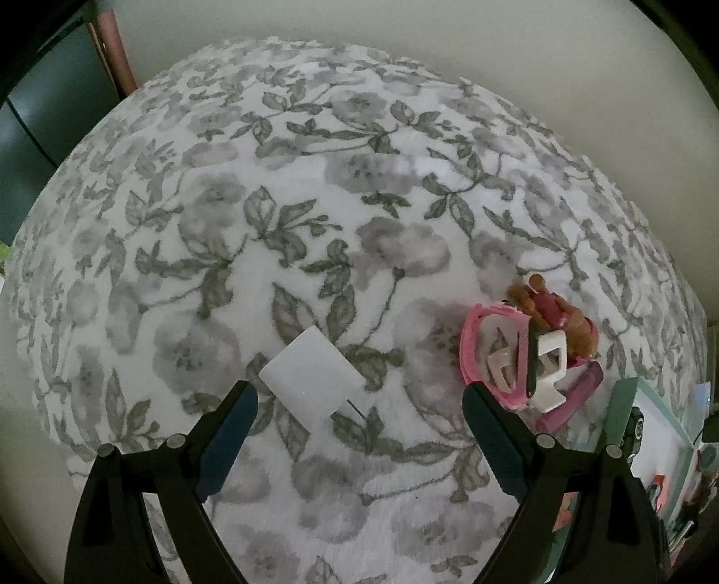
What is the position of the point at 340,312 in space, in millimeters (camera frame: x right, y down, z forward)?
(-11, 2, 170)

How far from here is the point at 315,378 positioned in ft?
0.439

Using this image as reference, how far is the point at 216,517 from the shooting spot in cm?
12.5

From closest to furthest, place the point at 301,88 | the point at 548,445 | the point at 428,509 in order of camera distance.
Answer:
the point at 548,445 → the point at 428,509 → the point at 301,88

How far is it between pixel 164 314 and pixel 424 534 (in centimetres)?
23.2

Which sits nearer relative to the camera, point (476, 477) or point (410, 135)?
point (476, 477)

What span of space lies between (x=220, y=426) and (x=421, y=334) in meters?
0.126

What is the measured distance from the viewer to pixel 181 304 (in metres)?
0.165

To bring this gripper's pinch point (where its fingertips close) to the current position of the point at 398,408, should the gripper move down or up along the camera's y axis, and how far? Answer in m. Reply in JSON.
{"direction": "down", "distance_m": 0.024}

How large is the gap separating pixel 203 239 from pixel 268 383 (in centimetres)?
12.4

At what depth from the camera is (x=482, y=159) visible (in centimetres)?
21.8

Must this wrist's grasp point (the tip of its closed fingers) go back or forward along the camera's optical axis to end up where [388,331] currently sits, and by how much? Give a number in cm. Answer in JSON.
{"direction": "forward", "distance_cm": 3.7}

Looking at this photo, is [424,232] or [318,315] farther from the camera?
[424,232]

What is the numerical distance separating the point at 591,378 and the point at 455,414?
4.88 inches

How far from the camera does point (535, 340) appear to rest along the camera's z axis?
0.129 metres

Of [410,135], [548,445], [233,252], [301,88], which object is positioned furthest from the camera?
[301,88]

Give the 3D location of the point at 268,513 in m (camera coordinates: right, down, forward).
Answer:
(-0.056, 0.127, 0.130)

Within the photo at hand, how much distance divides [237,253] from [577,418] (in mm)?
287

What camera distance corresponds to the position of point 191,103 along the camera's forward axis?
23.9 centimetres

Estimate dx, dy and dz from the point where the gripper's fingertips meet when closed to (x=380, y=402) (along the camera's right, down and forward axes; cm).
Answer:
(1.3, 2.0, 2.5)

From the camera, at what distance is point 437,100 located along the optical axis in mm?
247

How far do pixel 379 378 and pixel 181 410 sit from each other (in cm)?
13.1

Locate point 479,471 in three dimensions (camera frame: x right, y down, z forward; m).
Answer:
(0.079, 0.106, 0.144)

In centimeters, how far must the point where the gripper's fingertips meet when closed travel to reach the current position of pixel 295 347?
3.6

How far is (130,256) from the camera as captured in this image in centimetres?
17.3

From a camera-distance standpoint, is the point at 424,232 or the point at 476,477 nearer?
the point at 476,477

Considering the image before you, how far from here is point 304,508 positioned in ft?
0.437
